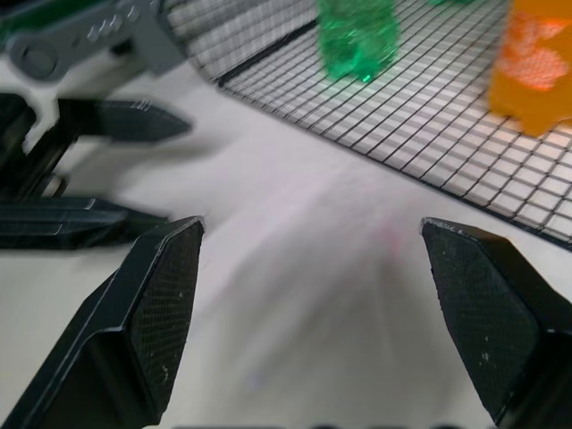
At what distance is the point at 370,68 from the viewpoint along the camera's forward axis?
0.27 metres

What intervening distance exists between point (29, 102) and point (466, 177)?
23.0 cm

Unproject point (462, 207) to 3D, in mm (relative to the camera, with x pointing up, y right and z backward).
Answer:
(3, 91, -178)

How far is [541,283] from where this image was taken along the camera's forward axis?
0.06 meters

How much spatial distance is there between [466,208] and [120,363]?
0.559ft

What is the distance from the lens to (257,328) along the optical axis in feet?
0.51

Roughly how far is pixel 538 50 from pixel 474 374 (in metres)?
0.17

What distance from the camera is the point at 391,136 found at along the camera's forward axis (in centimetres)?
22.6

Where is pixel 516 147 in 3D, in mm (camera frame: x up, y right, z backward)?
(37, 131, -196)

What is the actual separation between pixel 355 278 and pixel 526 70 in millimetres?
138

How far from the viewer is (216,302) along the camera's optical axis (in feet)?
0.55

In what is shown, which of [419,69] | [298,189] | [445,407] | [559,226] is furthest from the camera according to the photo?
[419,69]

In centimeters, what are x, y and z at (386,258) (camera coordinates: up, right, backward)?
(-2.1, 4.9, -16.7)

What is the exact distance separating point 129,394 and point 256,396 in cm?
8.5

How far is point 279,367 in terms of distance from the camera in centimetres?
14.3

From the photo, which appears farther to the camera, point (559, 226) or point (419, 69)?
point (419, 69)

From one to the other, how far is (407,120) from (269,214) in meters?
0.11

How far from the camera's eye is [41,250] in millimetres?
133

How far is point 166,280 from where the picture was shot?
74mm

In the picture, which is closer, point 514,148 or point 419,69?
point 514,148

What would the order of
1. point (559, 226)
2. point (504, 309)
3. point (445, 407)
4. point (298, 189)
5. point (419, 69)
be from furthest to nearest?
point (419, 69) > point (298, 189) > point (559, 226) > point (445, 407) > point (504, 309)

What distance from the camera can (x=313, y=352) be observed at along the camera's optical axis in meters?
0.14

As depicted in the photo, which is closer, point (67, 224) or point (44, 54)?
point (67, 224)
